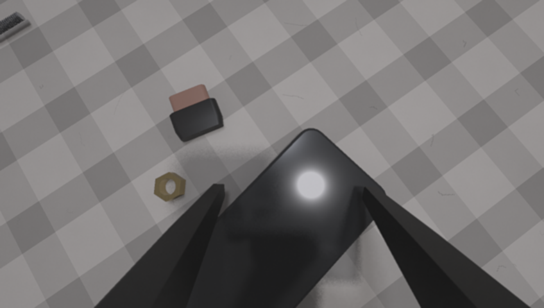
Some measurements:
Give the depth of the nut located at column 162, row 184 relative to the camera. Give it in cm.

14.1 centimetres.

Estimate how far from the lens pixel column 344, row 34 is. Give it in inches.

6.2 inches.

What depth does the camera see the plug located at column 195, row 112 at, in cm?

14.1 centimetres.

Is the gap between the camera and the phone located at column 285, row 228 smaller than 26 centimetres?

Yep.

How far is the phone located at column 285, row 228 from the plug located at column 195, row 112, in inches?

3.6 inches.

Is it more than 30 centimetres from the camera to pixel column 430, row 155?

Nope.

